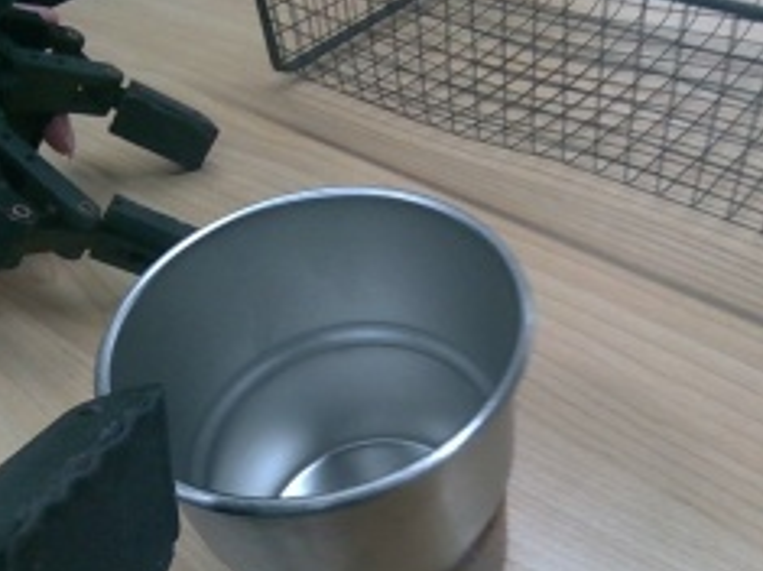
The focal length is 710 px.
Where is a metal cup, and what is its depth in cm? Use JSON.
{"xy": [323, 326], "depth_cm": 17.5}
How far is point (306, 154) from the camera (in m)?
0.317
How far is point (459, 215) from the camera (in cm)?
14.3
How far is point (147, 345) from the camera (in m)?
0.145
